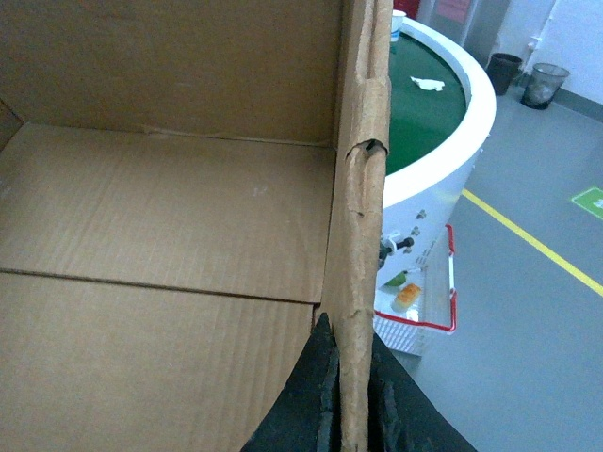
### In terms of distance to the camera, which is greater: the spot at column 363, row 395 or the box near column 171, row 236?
the box near column 171, row 236

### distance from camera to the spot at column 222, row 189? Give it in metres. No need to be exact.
0.31m

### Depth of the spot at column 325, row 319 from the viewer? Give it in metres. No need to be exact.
0.09m

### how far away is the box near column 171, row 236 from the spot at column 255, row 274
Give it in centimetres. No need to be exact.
7cm

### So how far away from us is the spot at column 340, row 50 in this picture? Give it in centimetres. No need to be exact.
23cm

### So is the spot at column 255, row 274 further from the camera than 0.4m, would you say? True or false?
false

